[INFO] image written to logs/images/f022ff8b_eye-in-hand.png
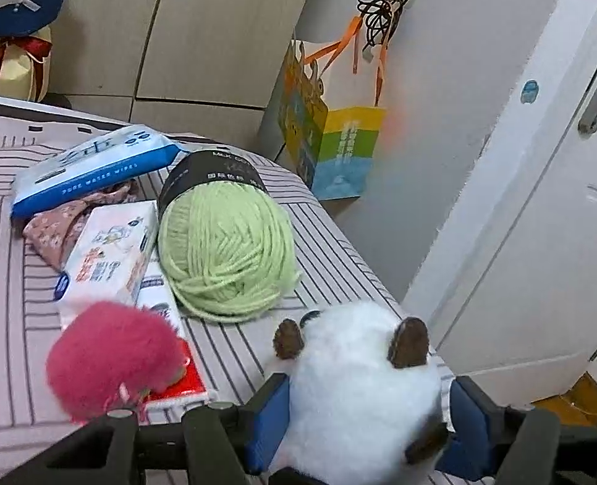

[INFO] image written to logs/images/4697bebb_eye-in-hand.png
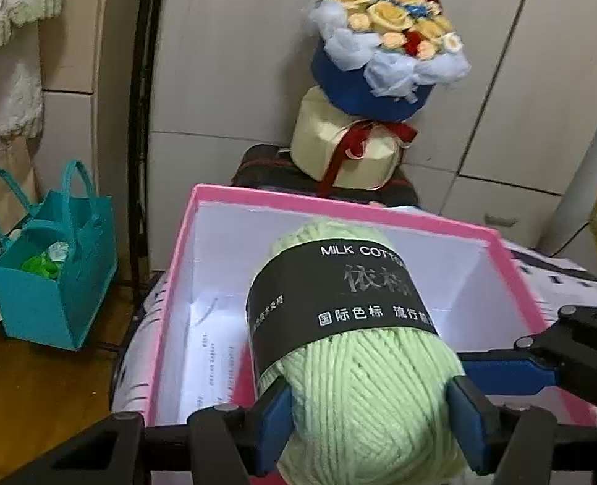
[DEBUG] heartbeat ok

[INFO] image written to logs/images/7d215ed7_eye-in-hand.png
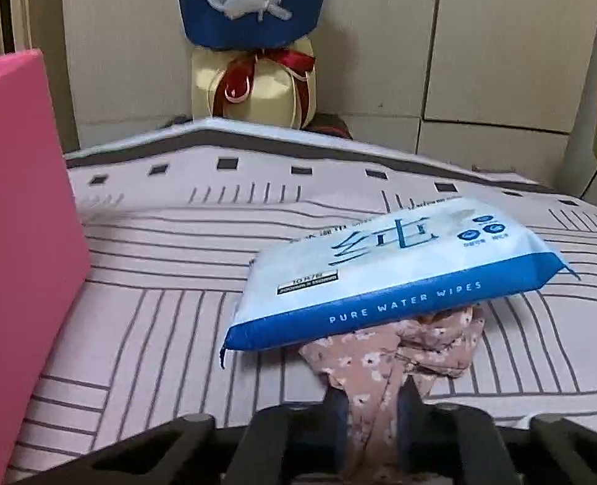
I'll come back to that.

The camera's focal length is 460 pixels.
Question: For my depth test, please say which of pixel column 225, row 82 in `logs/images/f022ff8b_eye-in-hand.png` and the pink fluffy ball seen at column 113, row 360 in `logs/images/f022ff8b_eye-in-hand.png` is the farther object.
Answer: Pixel column 225, row 82 in `logs/images/f022ff8b_eye-in-hand.png`.

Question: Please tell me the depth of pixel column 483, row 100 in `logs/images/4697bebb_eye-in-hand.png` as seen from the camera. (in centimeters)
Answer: 94.2cm.

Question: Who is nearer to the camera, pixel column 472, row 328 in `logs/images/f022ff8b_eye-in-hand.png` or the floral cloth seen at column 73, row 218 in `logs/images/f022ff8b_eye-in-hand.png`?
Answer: The floral cloth seen at column 73, row 218 in `logs/images/f022ff8b_eye-in-hand.png`.

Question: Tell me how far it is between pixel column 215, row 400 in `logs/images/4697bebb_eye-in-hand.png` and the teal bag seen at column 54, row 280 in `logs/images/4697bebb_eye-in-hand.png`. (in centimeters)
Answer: 59.7cm.

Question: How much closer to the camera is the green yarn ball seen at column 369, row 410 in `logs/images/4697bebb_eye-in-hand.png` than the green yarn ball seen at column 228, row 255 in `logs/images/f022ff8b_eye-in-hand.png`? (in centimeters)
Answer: 11.4cm.

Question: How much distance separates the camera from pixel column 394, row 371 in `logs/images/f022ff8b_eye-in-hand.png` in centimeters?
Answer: 14.4cm.

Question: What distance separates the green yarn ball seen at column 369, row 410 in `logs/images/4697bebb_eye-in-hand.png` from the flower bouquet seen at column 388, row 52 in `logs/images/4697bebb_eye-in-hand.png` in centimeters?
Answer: 58.6cm.

